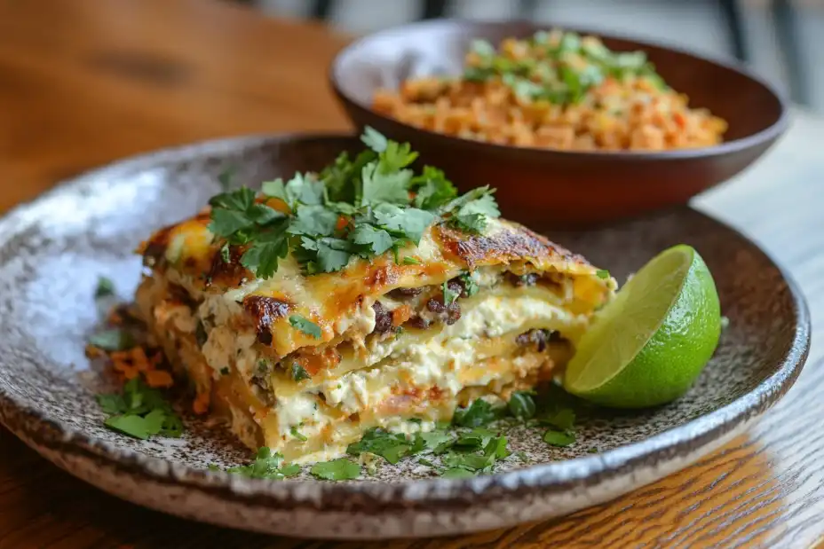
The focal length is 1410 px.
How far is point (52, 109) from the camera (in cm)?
64.2
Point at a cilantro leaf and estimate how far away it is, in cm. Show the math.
Location: (140, 411)
Edges: (97, 397), (182, 426)
Span in the image = √((182 − 97)² + (426 − 397)²) = 90 px
Actual span ≈ 2.5 cm
Distance from the camera = focal length × actual span ÷ span in the image = 1410 × 2.5 ÷ 90 = 39.2 cm
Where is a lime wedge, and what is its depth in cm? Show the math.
Location: (649, 335)
Edges: (592, 401), (708, 270)
Span in the image = √((708 − 592)² + (401 − 270)²) = 175 px
Actual span ≈ 4.9 cm
Distance from the camera = focal length × actual span ÷ span in the image = 1410 × 4.9 ÷ 175 = 39.5 cm
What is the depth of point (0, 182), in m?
0.556
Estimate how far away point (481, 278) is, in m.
0.398
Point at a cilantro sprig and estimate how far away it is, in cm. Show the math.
Location: (344, 210)
Edges: (210, 231), (490, 189)
Span in the image = √((490 − 210)² + (231 − 189)²) = 283 px
Actual span ≈ 8.0 cm
Distance from the camera = focal length × actual span ÷ span in the image = 1410 × 8.0 ÷ 283 = 39.9 cm
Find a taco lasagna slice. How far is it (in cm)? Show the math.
Location: (360, 303)
Edges: (140, 310), (613, 293)
Span in the image = √((613 − 140)² + (310 − 293)²) = 473 px
Actual span ≈ 13.2 cm
Distance from the camera = focal length × actual span ÷ span in the image = 1410 × 13.2 ÷ 473 = 39.3 cm
